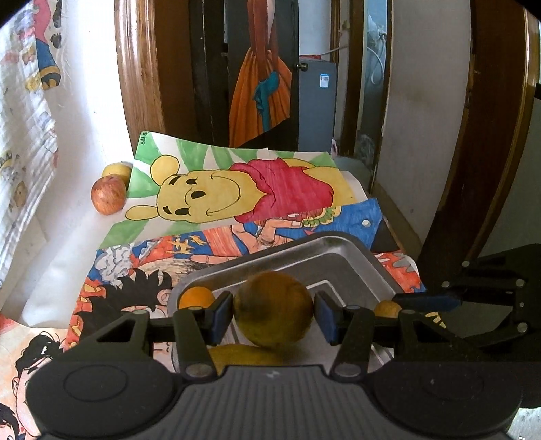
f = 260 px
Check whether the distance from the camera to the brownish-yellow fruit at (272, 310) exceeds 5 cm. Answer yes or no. yes
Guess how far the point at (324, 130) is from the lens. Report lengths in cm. approx. 179 cm
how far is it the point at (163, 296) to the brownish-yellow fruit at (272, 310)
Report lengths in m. approx. 0.15 m
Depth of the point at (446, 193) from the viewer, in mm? approx. 754 mm
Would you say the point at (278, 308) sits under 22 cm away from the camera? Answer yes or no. yes
